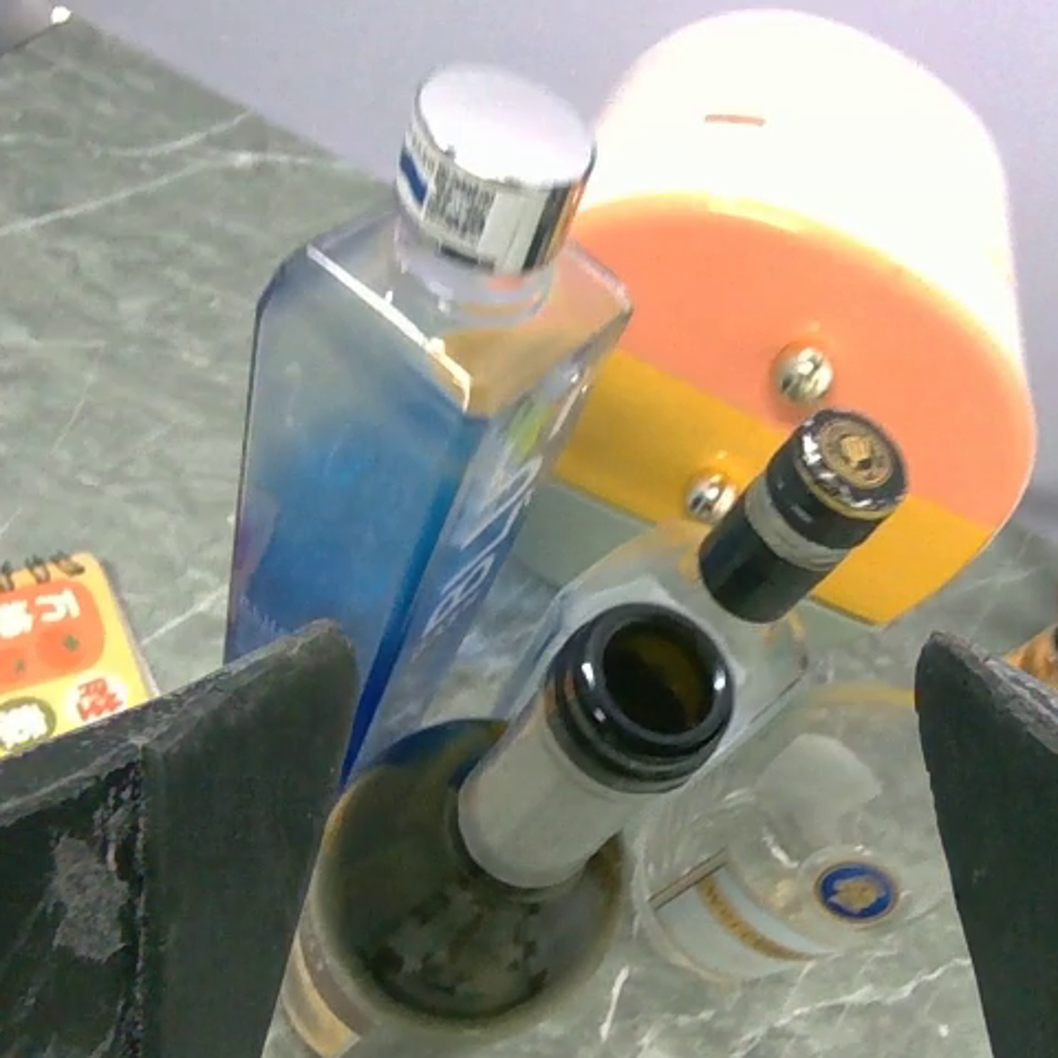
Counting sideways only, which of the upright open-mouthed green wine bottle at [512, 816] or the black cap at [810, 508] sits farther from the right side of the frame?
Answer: The upright open-mouthed green wine bottle.
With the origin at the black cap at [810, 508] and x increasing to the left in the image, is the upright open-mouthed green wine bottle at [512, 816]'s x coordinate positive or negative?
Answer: Positive.
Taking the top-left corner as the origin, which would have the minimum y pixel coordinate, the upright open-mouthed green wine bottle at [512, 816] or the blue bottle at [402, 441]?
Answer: The blue bottle.
